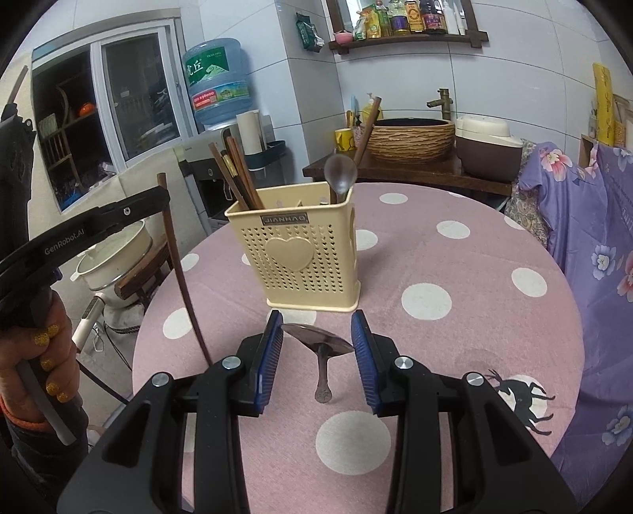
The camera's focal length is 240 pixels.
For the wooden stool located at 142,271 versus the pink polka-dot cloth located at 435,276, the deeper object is the wooden stool.
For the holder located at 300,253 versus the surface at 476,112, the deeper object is the surface at 476,112.
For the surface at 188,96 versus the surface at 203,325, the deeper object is the surface at 188,96.
